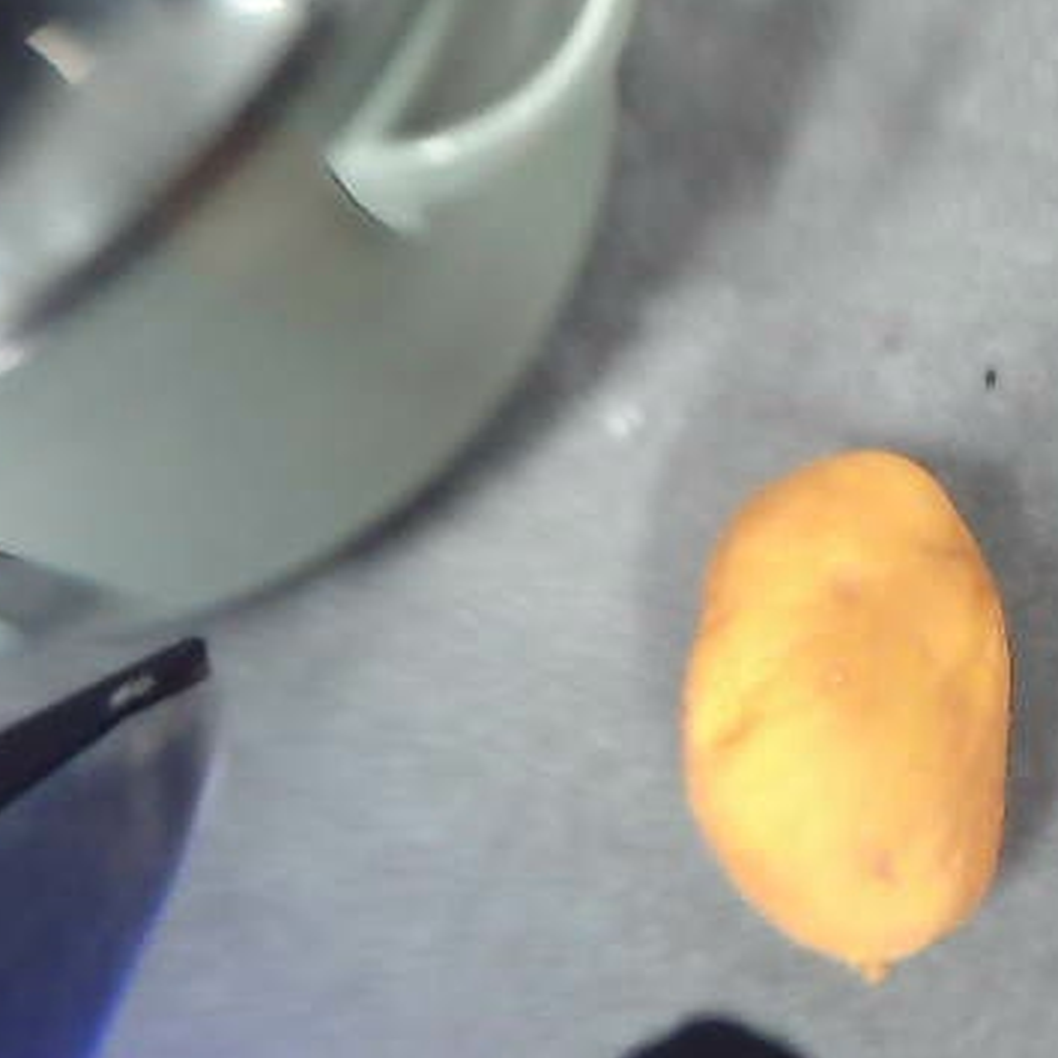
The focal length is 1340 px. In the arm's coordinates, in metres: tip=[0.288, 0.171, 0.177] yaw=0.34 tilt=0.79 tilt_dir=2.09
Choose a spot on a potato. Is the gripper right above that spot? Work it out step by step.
Potato: at (850, 703)
Going straight down, the gripper lands at: (796, 810)
Error right in the picture ≈ 0.010 m
Error up in the picture ≈ 0.018 m
Picture right, in the arm's axes = (cos(yaw), sin(yaw)) = (cos(0.34), sin(0.34)) = (0.943, 0.333)
Picture up, in the arm's axes = (-sin(yaw), cos(yaw)) = (-0.333, 0.943)
Move = error right × picture right + error up × picture up = 0.010 × (0.943, 0.333) + 0.018 × (-0.333, 0.943) = (0.003, 0.020) m
Goal = tip + move = (0.288, 0.171) + (0.003, 0.020) = (0.291, 0.191) m
Distance to move = √(0.003² + 0.020²) = 0.02022 m
Lined up (within 0.02 m)? 0.02022 ≥ 0.02, so no
